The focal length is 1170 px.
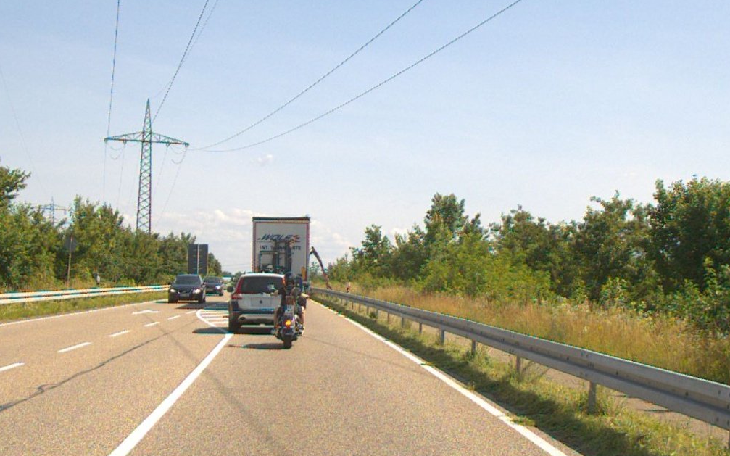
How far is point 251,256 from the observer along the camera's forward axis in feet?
171

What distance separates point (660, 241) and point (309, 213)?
15312 millimetres

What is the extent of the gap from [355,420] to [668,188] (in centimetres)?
3772

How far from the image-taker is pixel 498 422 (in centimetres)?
1253

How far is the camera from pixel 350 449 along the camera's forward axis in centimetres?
1033

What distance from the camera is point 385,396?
15.0 m

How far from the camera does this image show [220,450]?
33.2 feet

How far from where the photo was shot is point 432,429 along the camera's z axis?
468 inches

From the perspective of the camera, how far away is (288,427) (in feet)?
38.8

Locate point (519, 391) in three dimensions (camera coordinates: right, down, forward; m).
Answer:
(1.98, 2.01, 15.11)

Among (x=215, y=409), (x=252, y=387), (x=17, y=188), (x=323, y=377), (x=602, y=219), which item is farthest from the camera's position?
(x=602, y=219)

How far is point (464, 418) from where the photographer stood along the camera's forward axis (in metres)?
12.9

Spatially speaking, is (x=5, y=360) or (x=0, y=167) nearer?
(x=5, y=360)

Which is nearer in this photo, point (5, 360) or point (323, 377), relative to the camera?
point (323, 377)

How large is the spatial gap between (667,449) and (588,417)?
8.12 feet

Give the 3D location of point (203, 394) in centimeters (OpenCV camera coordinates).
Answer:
(-207, 203, 1486)

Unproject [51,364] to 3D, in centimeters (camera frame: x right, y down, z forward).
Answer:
(-518, 215, 1908)

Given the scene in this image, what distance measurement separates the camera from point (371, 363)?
68.3 feet

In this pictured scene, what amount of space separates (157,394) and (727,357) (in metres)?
10.2

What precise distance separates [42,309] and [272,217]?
14.4 m

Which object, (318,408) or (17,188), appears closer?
(318,408)

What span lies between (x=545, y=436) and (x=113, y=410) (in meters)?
4.80

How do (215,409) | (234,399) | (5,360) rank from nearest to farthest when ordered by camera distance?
(215,409) → (234,399) → (5,360)
